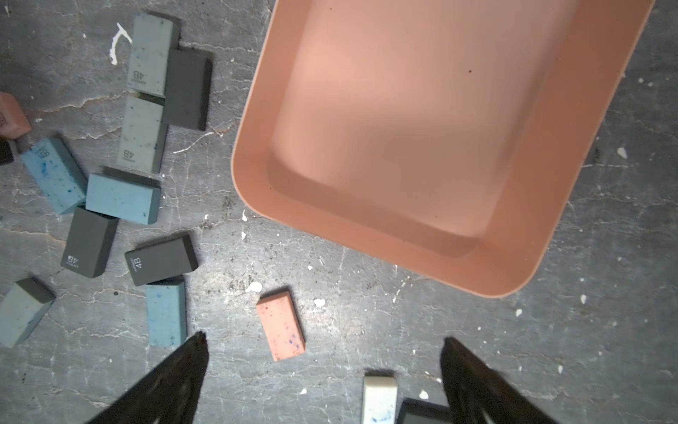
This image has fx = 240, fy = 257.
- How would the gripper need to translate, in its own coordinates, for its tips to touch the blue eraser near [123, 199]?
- Go 5.6 inches left, 0.8 inches up and 3.5 inches forward.
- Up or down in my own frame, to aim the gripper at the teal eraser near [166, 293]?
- To aim directly at the teal eraser near [166, 293], the end effector must shift, in its own frame, down.
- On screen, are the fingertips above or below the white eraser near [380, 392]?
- The fingertips appear above the white eraser near [380, 392] in the 2D image.
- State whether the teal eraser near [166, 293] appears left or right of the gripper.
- I'd say left.
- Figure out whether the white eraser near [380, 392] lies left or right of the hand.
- Right, no doubt.
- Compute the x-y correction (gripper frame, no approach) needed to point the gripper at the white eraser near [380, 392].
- To center the white eraser near [380, 392] on the tool axis, the gripper moves 1.6 inches right and 4.4 inches down.
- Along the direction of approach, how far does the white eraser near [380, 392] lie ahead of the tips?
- About 1.8 inches, forward only.
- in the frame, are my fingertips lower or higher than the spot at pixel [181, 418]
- The fingertips are higher in the frame.
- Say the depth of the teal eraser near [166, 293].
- Estimated at 6.8 inches.
